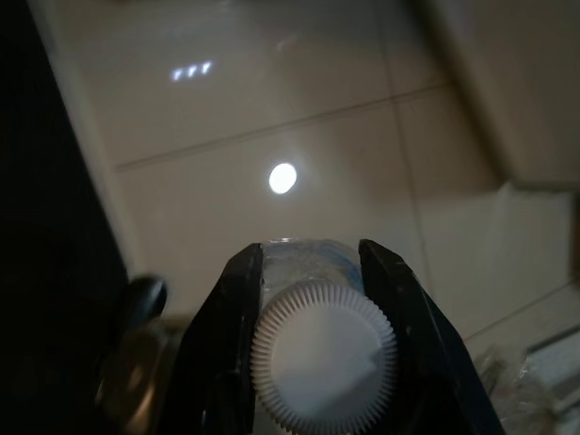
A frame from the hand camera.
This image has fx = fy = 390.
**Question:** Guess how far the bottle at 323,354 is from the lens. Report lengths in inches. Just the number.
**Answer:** 2.7

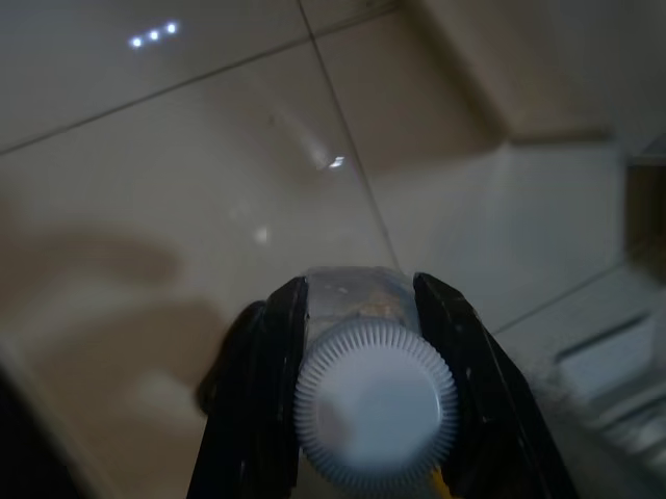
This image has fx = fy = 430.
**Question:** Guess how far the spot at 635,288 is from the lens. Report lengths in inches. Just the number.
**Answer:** 32.7

